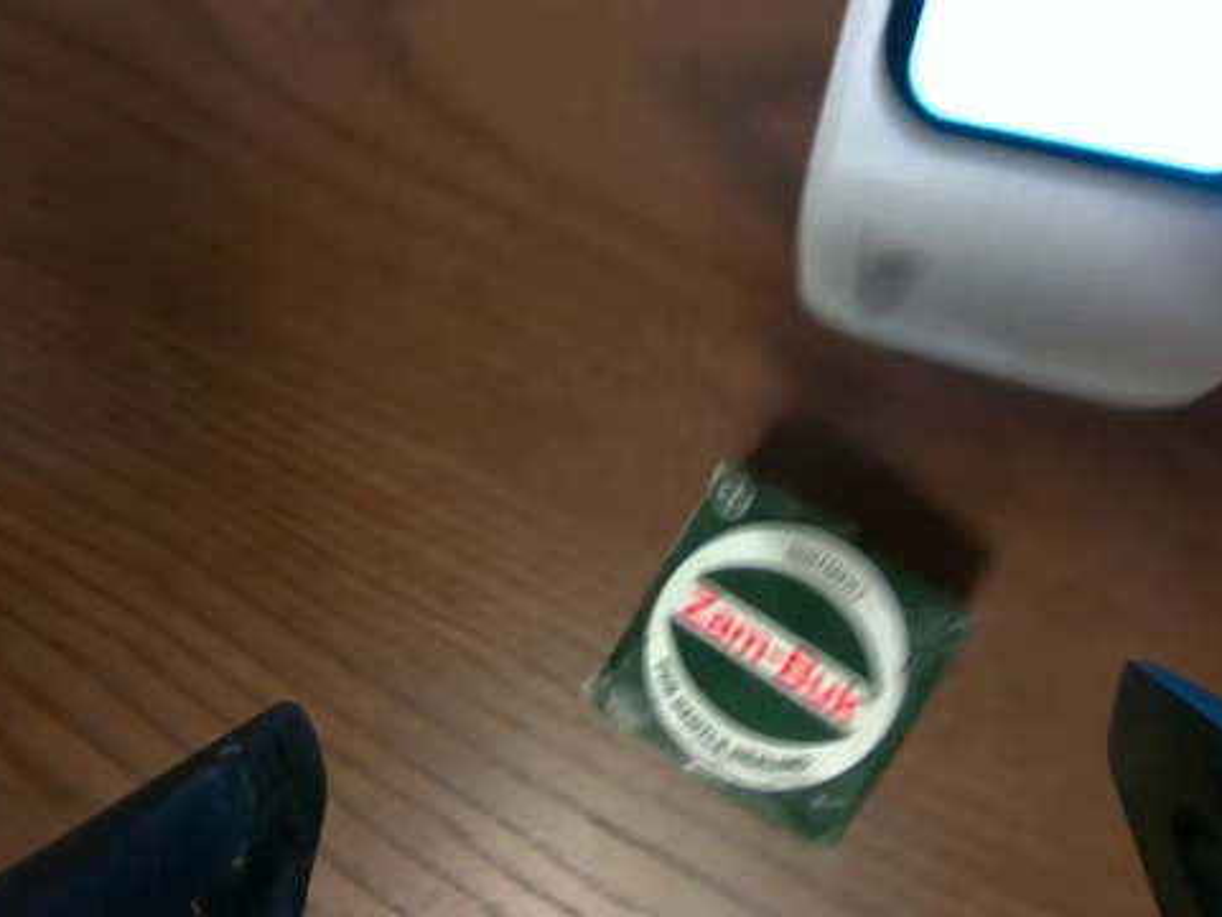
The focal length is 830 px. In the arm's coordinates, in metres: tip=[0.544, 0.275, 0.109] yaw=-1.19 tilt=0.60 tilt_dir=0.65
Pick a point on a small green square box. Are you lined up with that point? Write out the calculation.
Small green square box: at (790, 648)
Going straight down, the gripper lands at: (765, 676)
Gap right in the picture ≈ 0.006 m
Gap up in the picture ≈ 0.006 m
Picture right, in the arm's axes = (cos(yaw), sin(yaw)) = (cos(-1.19), sin(-1.19)) = (0.372, -0.928)
Picture up, in the arm's axes = (-sin(yaw), cos(yaw)) = (0.928, 0.372)
Move = gap right × picture right + gap up × picture up = 0.006 × (0.372, -0.928) + 0.006 × (0.928, 0.372) = (0.008, -0.003) m
Goal = tip + move = (0.544, 0.275) + (0.008, -0.003) = (0.552, 0.272) m
Length of the move = √(0.008² + (-0.003)²) = 0.009 m
Lined up (within 0.02 m)? 0.009 < 0.02, so yes
